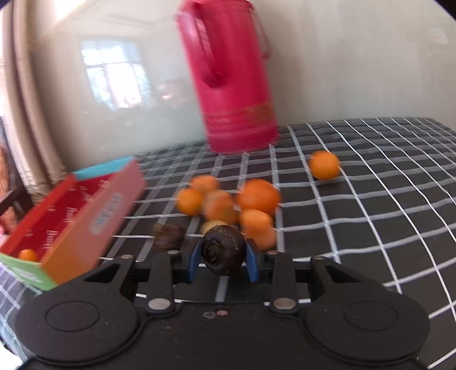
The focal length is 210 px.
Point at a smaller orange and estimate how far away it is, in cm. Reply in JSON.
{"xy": [189, 202], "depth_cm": 22.9}
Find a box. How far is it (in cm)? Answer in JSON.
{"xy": [70, 228], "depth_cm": 17.2}
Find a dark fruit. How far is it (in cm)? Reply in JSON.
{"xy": [222, 244], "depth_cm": 11.9}
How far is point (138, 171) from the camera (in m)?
0.323
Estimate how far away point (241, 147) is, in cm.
36.5
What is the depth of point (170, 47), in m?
0.407
